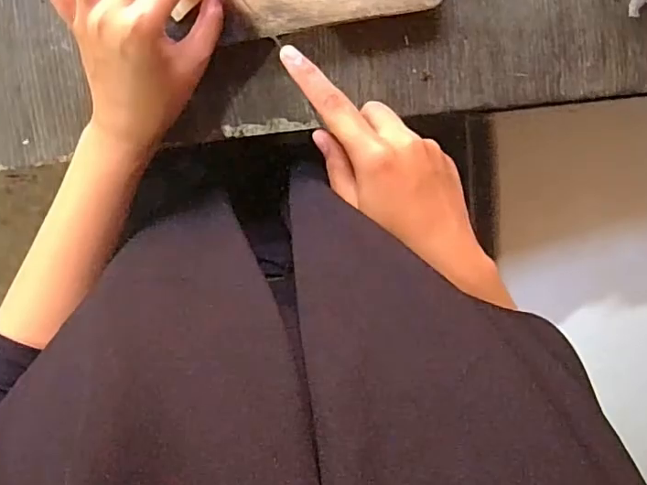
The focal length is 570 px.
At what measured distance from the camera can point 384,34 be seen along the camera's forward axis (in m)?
0.38

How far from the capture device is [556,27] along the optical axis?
1.309 feet

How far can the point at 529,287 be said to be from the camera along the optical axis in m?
0.57

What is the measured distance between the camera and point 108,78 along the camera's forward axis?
0.30 m

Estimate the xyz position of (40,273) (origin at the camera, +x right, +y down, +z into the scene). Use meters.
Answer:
(-0.178, 0.024, 0.329)

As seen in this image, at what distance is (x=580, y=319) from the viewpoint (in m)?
0.57

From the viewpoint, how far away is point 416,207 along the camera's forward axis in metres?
0.31

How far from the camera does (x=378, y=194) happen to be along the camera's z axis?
309 millimetres

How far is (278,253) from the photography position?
279 millimetres

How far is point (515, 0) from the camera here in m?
0.39
